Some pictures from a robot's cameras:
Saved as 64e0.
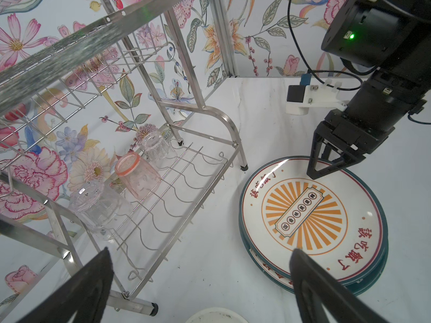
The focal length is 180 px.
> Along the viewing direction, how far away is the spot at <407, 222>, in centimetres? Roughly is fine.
29 cm.
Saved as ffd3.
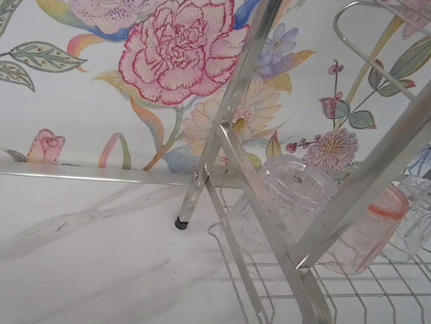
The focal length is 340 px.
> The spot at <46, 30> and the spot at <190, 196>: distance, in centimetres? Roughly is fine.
25 cm.
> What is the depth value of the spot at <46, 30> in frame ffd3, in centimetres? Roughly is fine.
37 cm.
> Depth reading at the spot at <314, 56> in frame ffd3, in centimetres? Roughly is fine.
53 cm.
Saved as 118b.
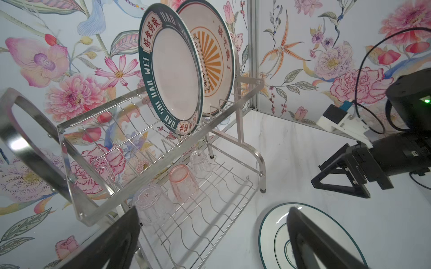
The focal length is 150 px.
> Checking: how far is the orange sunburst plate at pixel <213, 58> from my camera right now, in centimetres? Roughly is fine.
29 cm.
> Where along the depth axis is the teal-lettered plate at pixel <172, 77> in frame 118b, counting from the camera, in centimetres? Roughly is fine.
29 cm.
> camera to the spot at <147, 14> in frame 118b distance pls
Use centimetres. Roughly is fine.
24 cm.
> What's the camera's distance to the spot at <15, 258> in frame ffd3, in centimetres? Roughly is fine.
33 cm.
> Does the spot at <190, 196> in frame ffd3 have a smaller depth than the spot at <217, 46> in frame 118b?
No.
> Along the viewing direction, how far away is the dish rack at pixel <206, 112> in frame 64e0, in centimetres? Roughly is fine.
37 cm.
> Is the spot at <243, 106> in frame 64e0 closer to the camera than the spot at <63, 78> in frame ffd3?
No.
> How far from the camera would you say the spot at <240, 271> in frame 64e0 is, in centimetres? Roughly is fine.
31 cm.
